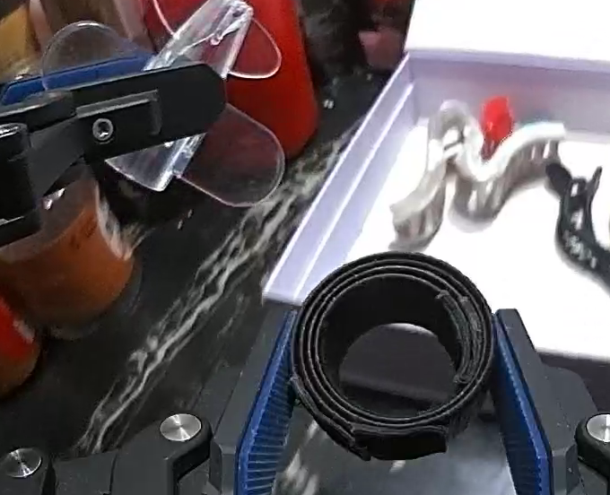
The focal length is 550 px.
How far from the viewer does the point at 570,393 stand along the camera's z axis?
0.276ft

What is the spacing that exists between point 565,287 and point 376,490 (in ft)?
0.474

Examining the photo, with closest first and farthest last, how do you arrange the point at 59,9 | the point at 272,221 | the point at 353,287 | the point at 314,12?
1. the point at 353,287
2. the point at 59,9
3. the point at 272,221
4. the point at 314,12

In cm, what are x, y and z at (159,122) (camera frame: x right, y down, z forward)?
(-3.6, -2.9, 12.7)

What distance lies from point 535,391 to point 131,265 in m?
0.299

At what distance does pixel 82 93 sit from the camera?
0.117 meters

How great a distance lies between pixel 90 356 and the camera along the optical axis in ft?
1.045

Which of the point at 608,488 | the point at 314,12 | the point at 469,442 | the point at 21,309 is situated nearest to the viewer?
the point at 608,488

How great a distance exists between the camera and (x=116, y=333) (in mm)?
327

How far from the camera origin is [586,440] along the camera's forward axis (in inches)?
2.78

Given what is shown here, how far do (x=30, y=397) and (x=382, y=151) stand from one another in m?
0.275

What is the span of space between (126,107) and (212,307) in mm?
219

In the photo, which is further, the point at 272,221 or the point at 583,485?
the point at 272,221

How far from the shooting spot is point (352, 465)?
239 millimetres

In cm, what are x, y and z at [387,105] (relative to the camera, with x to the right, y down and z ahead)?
(5.3, -9.2, 34.7)

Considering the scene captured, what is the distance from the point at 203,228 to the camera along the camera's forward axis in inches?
14.84

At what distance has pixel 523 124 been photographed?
361mm

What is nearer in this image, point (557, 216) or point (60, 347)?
point (557, 216)

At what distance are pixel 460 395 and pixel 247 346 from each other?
214 millimetres

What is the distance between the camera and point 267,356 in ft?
0.330

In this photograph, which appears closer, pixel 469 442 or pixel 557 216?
pixel 469 442

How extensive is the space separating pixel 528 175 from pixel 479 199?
47mm

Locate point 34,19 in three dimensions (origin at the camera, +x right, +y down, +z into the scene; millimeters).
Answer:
(-213, -163, 360)
